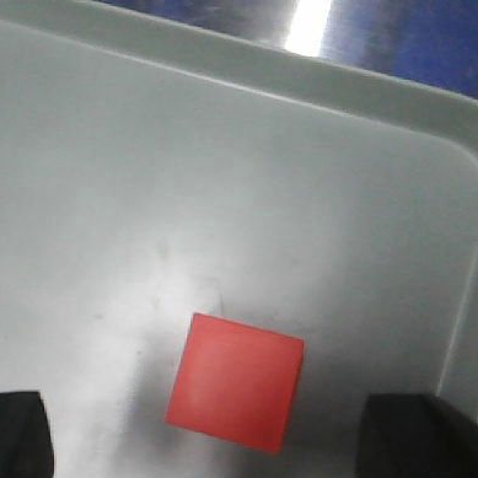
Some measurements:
1. Does the end effector need a leftward or rightward shift to align with the red block? Reply in plain English.
Measured against the claw, the red block lies right.
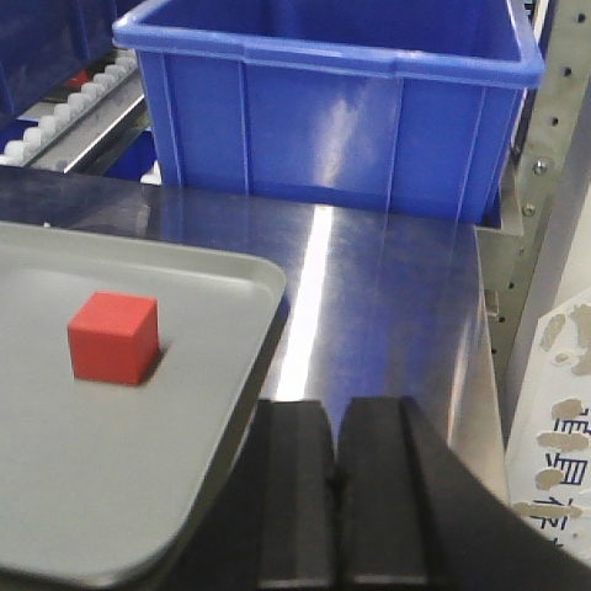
2. Does the end effector need a leftward or rightward shift to align with the tray at pixel (x=70, y=479)? Reply in plain English.
Measured against the claw, the tray at pixel (x=70, y=479) lies left.
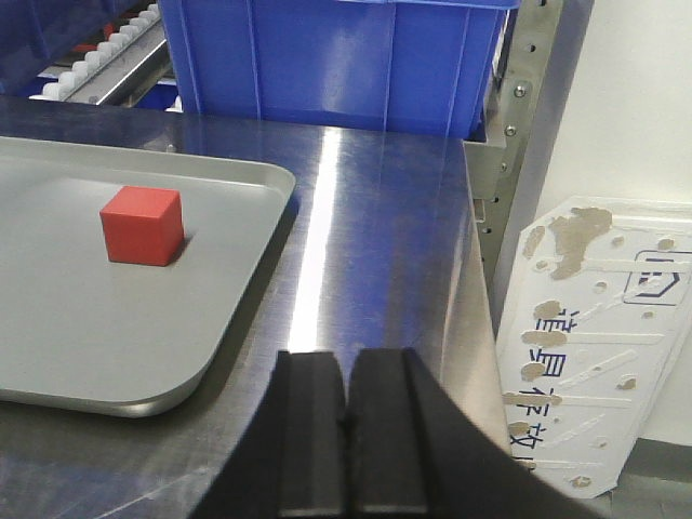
3. Does the end effector need a leftward or rightward shift to align with the red block? Reply in plain English.
Measured against the claw, the red block lies left.
